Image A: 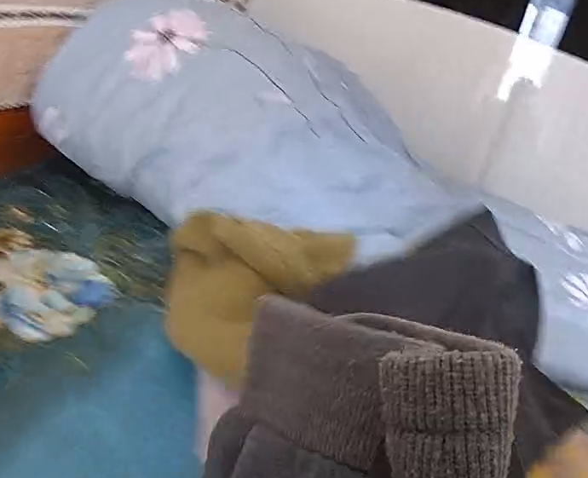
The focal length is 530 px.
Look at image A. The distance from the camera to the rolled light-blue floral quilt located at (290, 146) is 81.2 cm.
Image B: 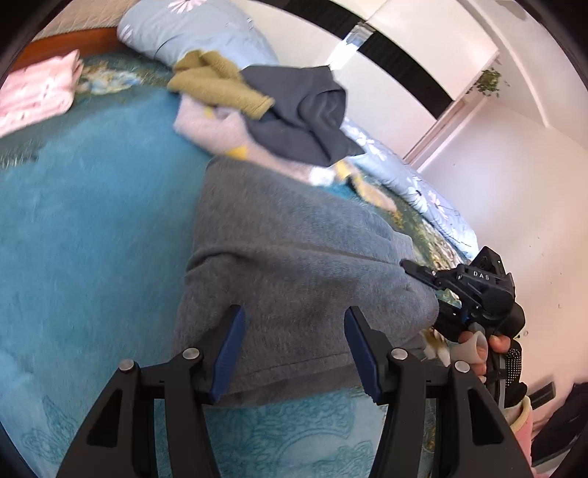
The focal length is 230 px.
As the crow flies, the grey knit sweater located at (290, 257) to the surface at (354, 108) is 183.6 cm.
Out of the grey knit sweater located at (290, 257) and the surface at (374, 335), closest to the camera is the surface at (374, 335).
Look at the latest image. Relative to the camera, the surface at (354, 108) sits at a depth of 148.7 cm.
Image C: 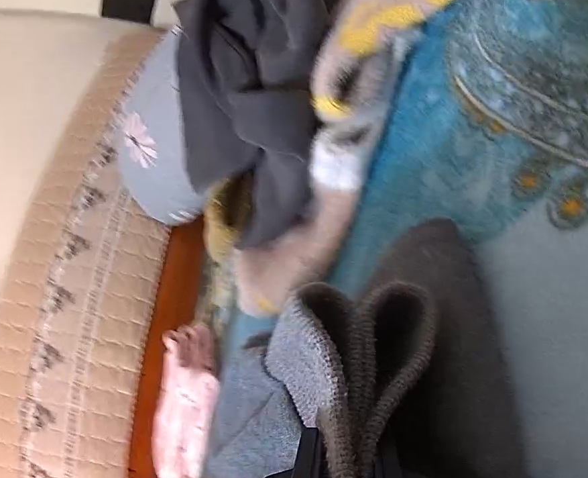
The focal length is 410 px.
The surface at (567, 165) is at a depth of 11.9 cm.
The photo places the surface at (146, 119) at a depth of 93.8 cm.
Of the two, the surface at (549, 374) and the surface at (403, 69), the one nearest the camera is the surface at (549, 374).
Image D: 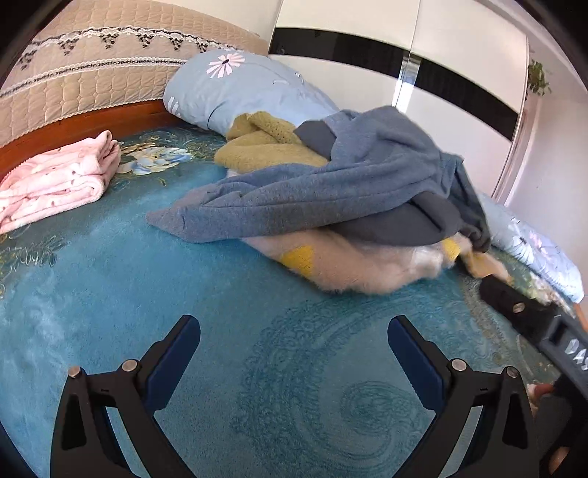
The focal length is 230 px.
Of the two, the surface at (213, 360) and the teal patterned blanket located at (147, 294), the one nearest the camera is the surface at (213, 360).
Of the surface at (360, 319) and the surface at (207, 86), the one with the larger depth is the surface at (207, 86).
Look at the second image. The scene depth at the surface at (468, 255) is 87.1 cm.
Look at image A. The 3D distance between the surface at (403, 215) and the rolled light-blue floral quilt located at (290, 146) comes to 21.6 cm.
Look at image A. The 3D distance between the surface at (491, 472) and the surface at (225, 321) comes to 40.6 cm.
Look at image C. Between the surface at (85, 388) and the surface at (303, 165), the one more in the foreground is the surface at (303, 165).
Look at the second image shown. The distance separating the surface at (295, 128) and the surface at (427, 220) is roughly 68.1 cm.
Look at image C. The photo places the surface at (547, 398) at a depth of 9.8 cm.
